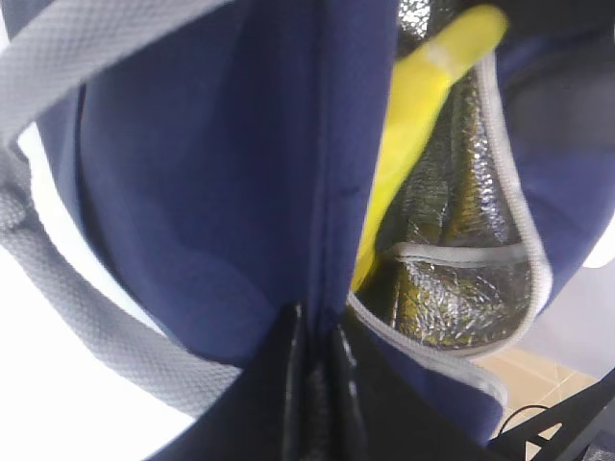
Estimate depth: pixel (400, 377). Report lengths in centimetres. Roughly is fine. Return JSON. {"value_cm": 8}
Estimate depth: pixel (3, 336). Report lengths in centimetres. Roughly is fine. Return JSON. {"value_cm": 23}
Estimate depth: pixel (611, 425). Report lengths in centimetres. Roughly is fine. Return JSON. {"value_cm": 69}
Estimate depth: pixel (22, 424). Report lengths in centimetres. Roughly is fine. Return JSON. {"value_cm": 24}
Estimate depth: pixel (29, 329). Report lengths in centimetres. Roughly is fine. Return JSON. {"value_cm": 24}
